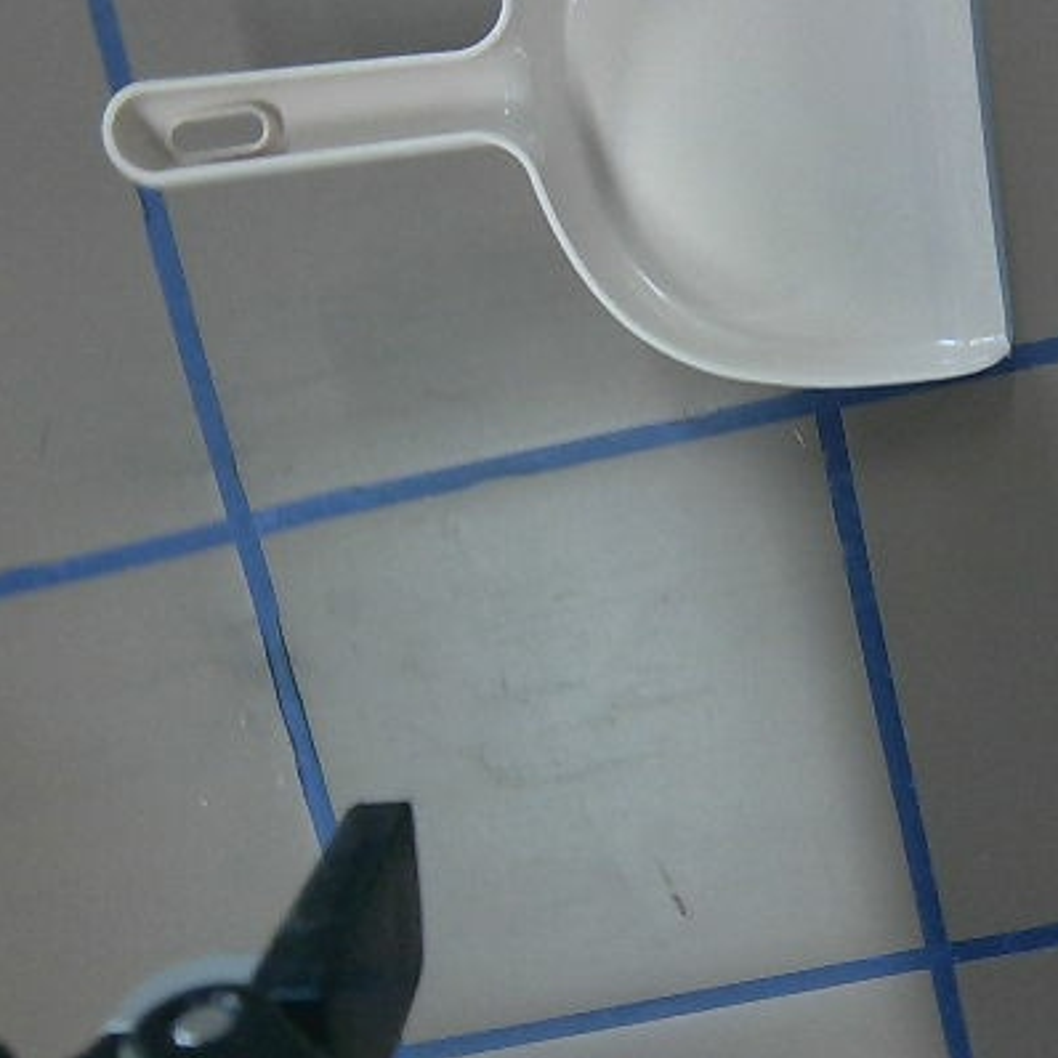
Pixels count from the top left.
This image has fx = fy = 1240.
How big is the dustpan handle seen at <176, 134> along its longest side? Use a full sentence. The estimate for the length of the dustpan handle seen at <176, 134> is 12.8 cm.
is the dustpan handle seen at <176, 134> thinner than 8 cm across Yes.
How much distance separates the camera from the dustpan handle seen at <176, 134>? Use a full sentence. The dustpan handle seen at <176, 134> sits 39.4 cm from the camera.
